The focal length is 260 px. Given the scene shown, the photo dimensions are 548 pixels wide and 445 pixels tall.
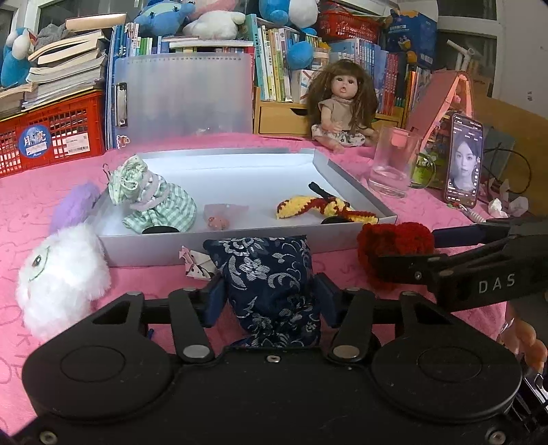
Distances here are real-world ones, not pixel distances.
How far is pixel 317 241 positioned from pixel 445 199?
0.31 m

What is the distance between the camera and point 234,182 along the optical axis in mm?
348

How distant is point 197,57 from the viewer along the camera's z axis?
0.48 m

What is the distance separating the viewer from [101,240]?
0.565 feet

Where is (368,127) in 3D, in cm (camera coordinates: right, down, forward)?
(25.1, -23.6, 61.6)

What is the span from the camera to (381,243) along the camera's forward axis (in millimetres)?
193

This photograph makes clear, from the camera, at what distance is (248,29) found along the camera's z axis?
1.739 ft

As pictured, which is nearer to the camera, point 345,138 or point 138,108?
point 138,108

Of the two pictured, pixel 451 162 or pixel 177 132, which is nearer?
pixel 451 162

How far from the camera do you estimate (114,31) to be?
0.36 m

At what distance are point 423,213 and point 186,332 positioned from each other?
14.45 inches

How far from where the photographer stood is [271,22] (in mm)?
543

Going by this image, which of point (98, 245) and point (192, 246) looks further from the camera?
point (192, 246)

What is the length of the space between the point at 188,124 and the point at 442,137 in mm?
538

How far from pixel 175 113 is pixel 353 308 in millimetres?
567

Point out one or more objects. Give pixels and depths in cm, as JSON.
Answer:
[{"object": "grey tray", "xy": [165, 247], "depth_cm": 19.0}, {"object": "navy floral pouch", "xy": [270, 287], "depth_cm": 13.1}]

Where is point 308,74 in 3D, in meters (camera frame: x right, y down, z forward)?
(0.092, -0.374, 0.595)

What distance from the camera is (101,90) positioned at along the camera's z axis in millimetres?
412
